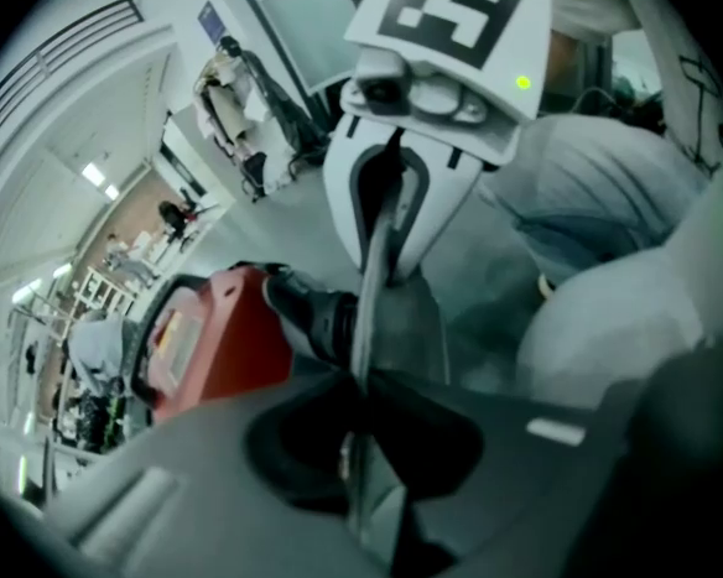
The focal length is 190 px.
Pixel (327, 340) or pixel (353, 365): which one is nearer the camera?

Pixel (353, 365).

Which of these two is further from the camera: pixel (393, 286), pixel (251, 178)?

Pixel (251, 178).

Quick one: depth of pixel (310, 125)? Answer in inches. No need to be exact.

53 inches.

Where along the depth axis is pixel (389, 276), counting from the camera? Answer in inches. No need to be exact.

5 inches.

